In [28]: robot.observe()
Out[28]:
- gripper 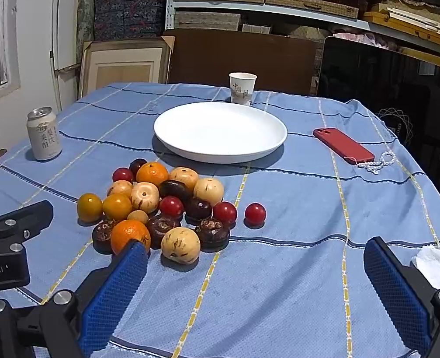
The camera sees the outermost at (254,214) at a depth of 33 cm.
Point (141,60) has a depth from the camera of 145 cm.
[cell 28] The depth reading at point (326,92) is 133 cm.
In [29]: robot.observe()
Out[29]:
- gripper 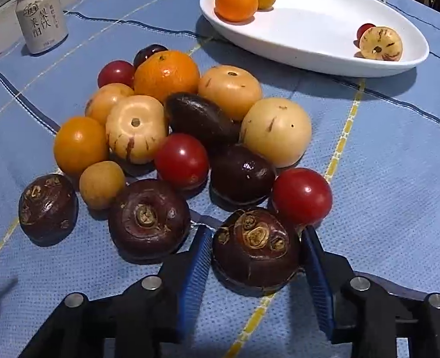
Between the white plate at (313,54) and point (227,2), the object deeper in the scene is point (227,2).
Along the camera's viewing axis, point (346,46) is 23 cm out.
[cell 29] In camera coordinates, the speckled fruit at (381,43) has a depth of 19 cm.
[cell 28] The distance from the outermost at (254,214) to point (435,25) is 165 cm.
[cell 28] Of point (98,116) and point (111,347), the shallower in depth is point (111,347).
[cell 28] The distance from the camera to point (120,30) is 152 cm.
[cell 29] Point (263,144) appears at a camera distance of 14 cm.
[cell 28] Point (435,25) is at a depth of 99 cm.
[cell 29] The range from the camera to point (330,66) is 18 cm.
